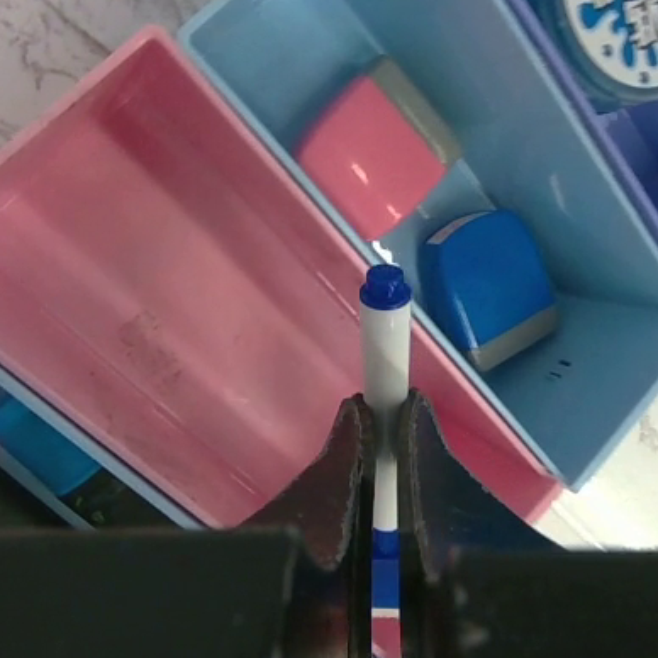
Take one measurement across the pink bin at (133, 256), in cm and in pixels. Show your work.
True size ~ 7.3 cm
Edge pixels: (47, 400), (296, 184)
Size in the image = sqrt((296 - 47)**2 + (400 - 184)**2) = 330 px
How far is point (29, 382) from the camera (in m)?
0.142
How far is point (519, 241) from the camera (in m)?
0.243
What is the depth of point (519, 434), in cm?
19.7
